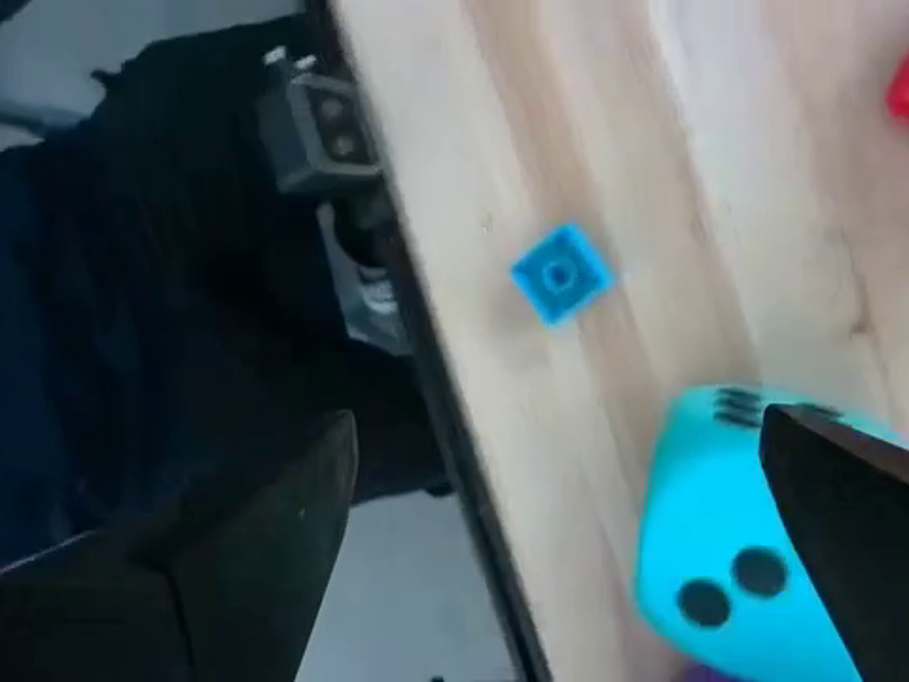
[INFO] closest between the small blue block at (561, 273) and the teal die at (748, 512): the teal die
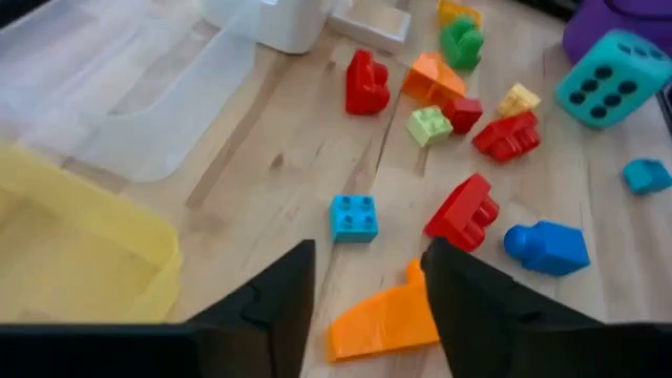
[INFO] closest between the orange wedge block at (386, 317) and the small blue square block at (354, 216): the orange wedge block
